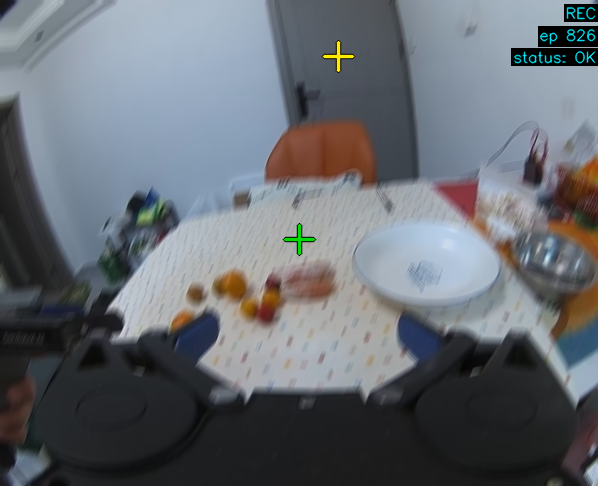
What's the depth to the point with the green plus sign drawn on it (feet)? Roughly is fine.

2

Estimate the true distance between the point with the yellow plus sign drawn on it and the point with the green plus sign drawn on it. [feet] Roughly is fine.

5

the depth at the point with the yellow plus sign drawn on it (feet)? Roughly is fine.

5

